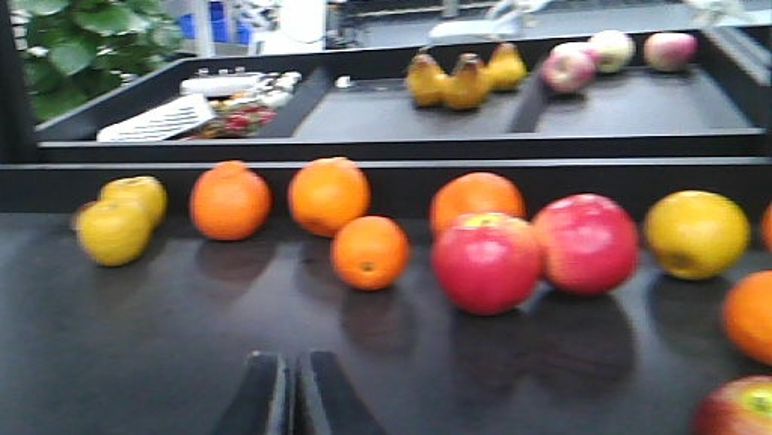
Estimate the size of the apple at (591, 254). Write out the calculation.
Actual span ≈ 9.3 cm
Endpoints: (576, 194), (601, 292)
Span in the image = √((601 - 576)² + (292 - 194)²) = 101 px
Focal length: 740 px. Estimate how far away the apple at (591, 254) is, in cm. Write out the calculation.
Distance from the camera = focal length · actual span / span in the image = 740 · 9.3 / 101 = 68.1 cm
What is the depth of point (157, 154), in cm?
113.0
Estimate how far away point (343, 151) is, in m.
1.05
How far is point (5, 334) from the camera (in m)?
0.76
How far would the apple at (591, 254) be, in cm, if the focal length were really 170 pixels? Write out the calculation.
Distance from the camera = focal length · actual span / span in the image = 170 · 9.3 / 101 = 15.7 cm
